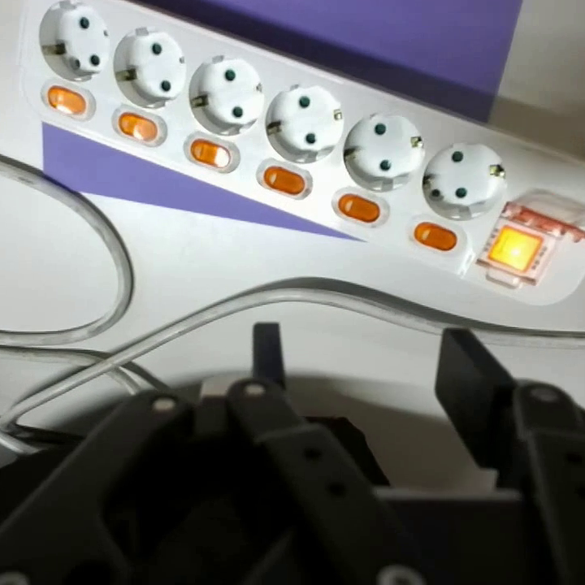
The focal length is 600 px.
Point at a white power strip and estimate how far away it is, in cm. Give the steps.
Position in the image: (457, 196)
Endpoints: (286, 211), (335, 75)
Size in pixels = √((335 − 286)² + (211 − 75)²) = 145 px
Physical size ≈ 7.2 cm
Depth = focal length × physical size / size in pixels = 600 × 7.2 / 145 = 29.8 cm
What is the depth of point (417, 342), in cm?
37.4
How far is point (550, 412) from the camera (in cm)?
11.9
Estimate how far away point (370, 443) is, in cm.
40.9
